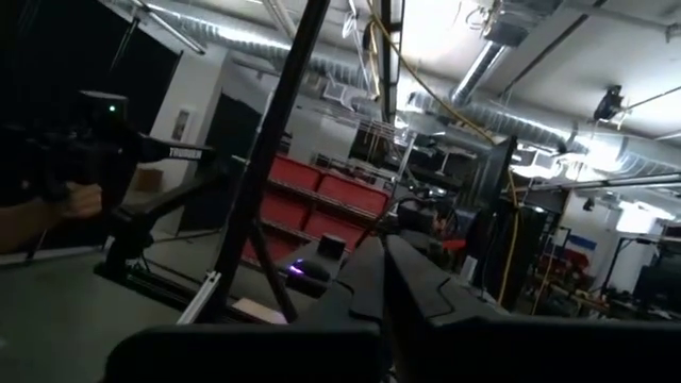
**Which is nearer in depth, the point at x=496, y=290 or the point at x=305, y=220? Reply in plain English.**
Of the point at x=496, y=290 and the point at x=305, y=220, the camera is closer to the point at x=496, y=290.

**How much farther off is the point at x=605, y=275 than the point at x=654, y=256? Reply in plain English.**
The front-to-back separation from the point at x=654, y=256 back to the point at x=605, y=275 is 2.4 feet.

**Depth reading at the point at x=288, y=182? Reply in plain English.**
Looking through the camera, the point at x=288, y=182 is about 9.1 feet away.

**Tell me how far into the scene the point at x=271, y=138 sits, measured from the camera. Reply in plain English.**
The point at x=271, y=138 sits 2.3 feet from the camera.

